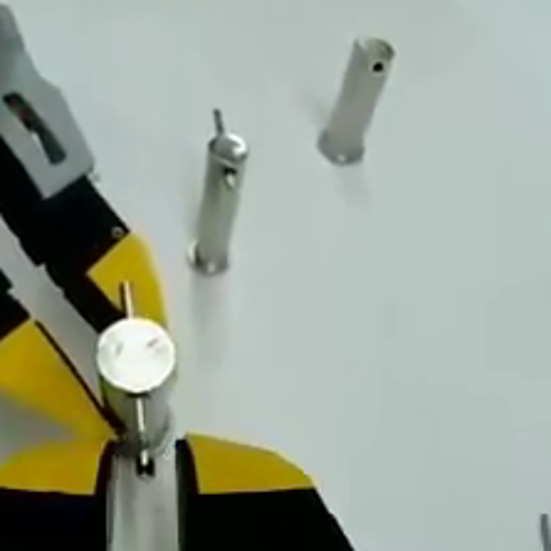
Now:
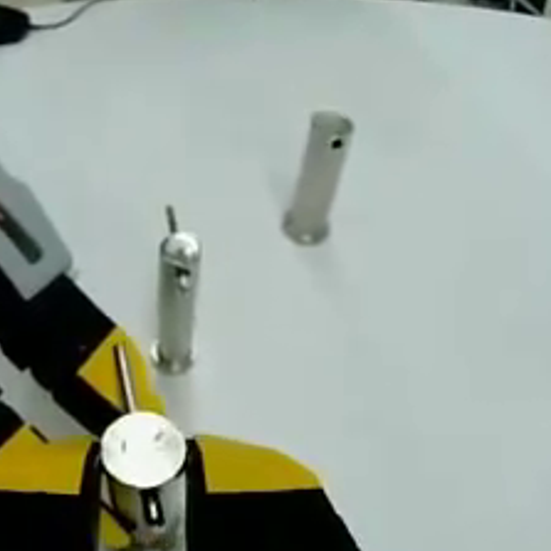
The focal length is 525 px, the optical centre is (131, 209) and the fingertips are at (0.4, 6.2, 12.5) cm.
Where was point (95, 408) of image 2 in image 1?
[100, 308]
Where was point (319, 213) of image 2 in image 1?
[356, 135]
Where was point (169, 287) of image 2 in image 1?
[214, 186]
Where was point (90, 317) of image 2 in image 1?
[105, 220]
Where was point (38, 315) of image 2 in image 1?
[55, 213]
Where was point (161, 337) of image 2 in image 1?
[200, 237]
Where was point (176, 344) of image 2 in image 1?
[214, 245]
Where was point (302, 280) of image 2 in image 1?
[335, 198]
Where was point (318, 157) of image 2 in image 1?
[358, 79]
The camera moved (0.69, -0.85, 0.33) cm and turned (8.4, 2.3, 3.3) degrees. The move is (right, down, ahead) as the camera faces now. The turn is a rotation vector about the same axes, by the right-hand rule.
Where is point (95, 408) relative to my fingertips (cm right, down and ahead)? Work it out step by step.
Match in image 1: (100, 308)
Lens distortion: too large to triangulate
Depth by eye ≈ 13.4 cm
Right of the camera ≈ -1.0 cm
Down from the camera ≈ 5.4 cm
From the fingertips = (right, down, depth) - fingertips = (-1.0, 5.4, 13.4) - (0.4, 6.2, 12.5) = (-1.4, -0.8, 0.9) cm
Between the fingers? maybe
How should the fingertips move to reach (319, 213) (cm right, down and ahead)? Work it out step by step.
Match in image 1: (356, 135)
Lens distortion: too large to triangulate
Depth by eye ≈ 23.8 cm
Right of the camera ≈ 9.0 cm
Down from the camera ≈ 0.2 cm
From the fingertips = (right, down, depth) - fingertips = (9.0, 0.2, 23.8) - (0.4, 6.2, 12.5) = (8.6, -6.0, 11.3) cm
Between the fingers? no
